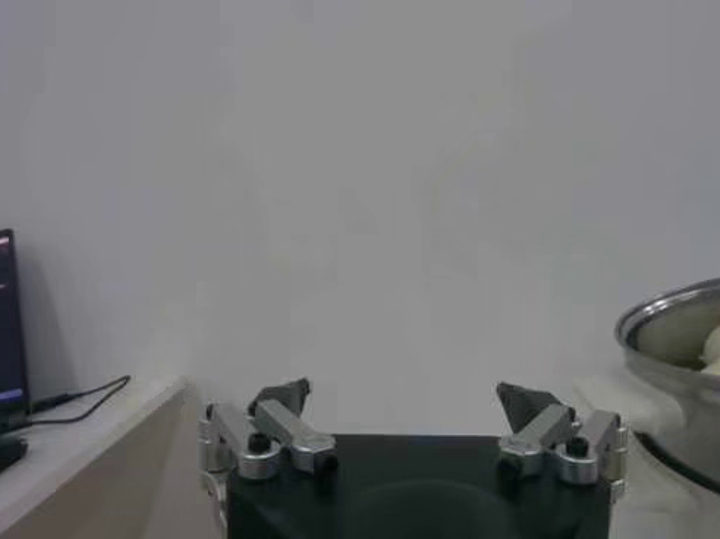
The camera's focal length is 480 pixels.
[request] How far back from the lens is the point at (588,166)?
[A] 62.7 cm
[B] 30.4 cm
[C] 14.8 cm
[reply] [A] 62.7 cm
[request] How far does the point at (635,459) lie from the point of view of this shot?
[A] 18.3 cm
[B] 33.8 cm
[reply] [B] 33.8 cm
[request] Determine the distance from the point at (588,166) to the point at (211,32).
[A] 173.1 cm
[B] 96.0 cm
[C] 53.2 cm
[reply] [C] 53.2 cm
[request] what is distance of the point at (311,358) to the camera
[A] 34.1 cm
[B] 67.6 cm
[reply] [B] 67.6 cm
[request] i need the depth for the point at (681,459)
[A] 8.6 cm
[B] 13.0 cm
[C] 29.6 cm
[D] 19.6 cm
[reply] [C] 29.6 cm
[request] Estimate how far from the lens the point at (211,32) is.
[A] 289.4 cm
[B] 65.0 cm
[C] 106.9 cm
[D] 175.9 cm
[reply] [B] 65.0 cm
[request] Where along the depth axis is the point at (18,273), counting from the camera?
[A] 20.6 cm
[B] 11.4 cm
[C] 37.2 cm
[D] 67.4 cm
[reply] [D] 67.4 cm
